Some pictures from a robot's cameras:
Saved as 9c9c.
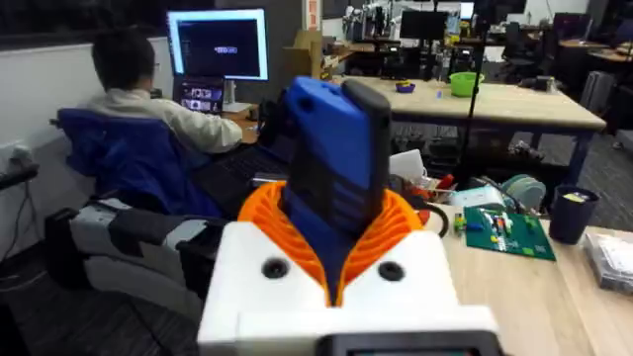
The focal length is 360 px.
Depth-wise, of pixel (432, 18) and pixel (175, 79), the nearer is pixel (175, 79).
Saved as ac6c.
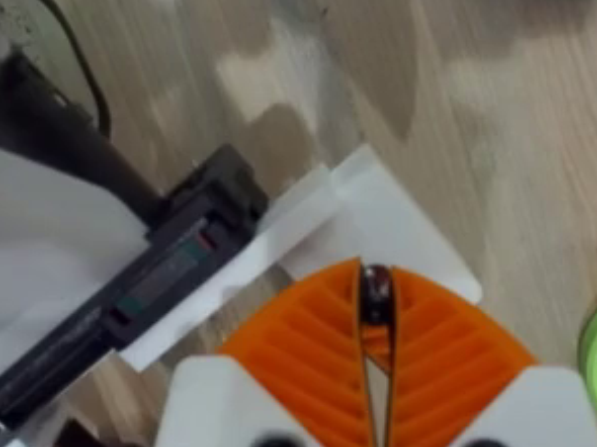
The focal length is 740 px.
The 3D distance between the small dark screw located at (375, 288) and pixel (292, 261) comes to 0.05 m.
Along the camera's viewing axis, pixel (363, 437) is 0.12 m out.
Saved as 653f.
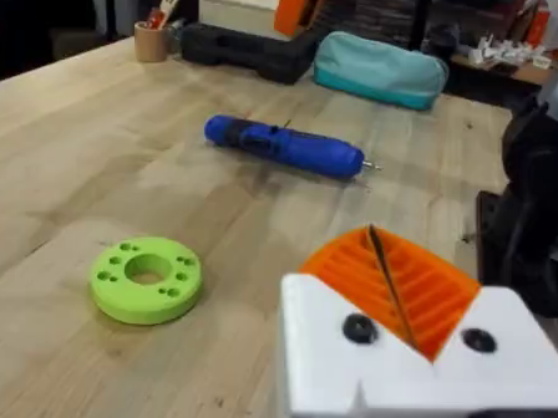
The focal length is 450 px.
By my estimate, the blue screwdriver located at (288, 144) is 0.56 m from the camera.
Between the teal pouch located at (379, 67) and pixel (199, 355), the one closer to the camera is pixel (199, 355).
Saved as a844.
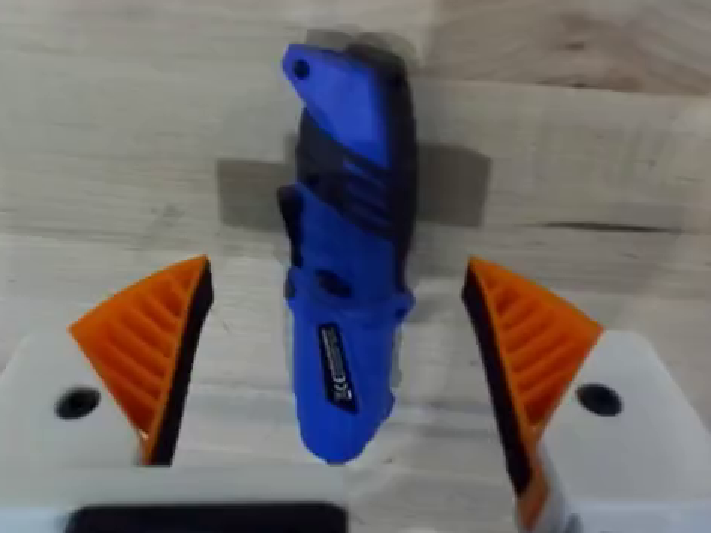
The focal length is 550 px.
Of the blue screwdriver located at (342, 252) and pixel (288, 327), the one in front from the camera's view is the blue screwdriver located at (342, 252).
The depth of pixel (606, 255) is 0.25 m.
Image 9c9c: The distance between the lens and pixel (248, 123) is 1.78 m.
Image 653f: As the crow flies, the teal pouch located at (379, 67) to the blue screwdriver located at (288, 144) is 0.36 m.
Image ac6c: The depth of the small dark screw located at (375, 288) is 0.16 m.
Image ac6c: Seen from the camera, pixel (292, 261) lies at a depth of 0.21 m.
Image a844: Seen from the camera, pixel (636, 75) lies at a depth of 0.21 m.
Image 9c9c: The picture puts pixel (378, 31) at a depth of 4.11 m.
